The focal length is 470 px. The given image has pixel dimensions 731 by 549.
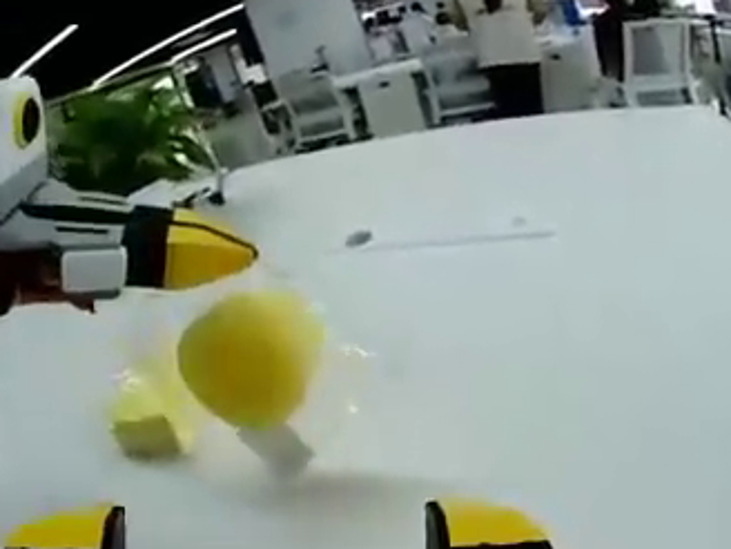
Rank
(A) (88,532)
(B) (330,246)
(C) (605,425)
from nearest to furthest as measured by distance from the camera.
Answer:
(A) (88,532) < (C) (605,425) < (B) (330,246)

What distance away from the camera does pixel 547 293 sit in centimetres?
41.1

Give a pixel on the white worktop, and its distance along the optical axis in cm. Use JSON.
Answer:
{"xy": [629, 333], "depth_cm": 33.3}

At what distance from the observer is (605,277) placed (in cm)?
40.7

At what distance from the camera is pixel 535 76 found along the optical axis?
2570 millimetres

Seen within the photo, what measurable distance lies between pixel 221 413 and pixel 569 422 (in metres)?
0.221

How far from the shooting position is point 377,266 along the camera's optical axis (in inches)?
21.42

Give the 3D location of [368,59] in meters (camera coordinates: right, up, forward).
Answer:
(0.132, 2.674, 5.457)

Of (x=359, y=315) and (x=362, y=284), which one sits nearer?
(x=359, y=315)

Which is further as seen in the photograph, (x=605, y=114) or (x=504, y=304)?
(x=605, y=114)

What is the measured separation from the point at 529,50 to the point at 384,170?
6.930 ft

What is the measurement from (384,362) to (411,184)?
18.01 inches

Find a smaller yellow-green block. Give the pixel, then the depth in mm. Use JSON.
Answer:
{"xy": [148, 427], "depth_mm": 323}

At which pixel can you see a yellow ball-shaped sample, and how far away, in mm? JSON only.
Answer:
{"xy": [250, 355], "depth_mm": 242}

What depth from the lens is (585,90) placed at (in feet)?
8.880

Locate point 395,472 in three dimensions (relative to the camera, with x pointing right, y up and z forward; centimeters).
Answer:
(2.3, -12.5, 28.2)

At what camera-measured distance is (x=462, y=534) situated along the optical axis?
88 mm

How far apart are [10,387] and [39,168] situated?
49.2 cm

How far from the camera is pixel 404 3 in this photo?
5651 mm

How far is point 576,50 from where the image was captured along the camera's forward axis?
2622 mm
